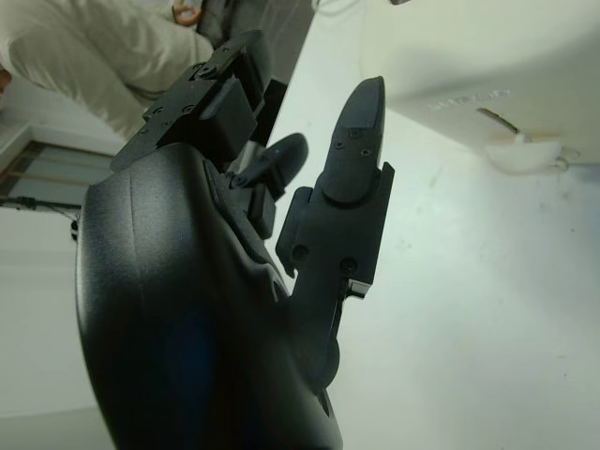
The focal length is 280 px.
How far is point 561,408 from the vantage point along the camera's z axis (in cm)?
15.6

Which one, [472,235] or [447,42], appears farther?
[472,235]

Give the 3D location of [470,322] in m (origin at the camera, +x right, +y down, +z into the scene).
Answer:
(0.127, 0.075, 0.199)

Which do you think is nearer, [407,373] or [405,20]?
[405,20]

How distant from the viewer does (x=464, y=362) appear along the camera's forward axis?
199 millimetres

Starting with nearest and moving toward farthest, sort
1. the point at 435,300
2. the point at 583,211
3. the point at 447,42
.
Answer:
the point at 447,42
the point at 583,211
the point at 435,300

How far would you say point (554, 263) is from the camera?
0.17m

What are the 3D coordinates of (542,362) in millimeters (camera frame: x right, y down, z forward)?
(152, 88, 166)

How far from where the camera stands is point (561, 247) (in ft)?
0.54

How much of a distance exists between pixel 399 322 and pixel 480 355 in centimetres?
6.2

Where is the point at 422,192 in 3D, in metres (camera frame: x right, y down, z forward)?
(0.109, -0.021, 0.233)

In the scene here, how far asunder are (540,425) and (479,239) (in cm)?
11.8

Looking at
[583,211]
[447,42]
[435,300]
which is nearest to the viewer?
[447,42]

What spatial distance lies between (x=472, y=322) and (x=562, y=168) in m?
0.12

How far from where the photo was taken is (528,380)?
17.0 cm

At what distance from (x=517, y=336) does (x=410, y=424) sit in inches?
4.53

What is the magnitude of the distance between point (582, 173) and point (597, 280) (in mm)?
62

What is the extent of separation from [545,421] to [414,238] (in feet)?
0.45

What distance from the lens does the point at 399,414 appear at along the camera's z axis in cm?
23.4

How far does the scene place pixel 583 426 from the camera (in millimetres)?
146

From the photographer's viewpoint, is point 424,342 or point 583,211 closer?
point 583,211

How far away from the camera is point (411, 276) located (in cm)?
23.6

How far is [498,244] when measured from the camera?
19.0 centimetres
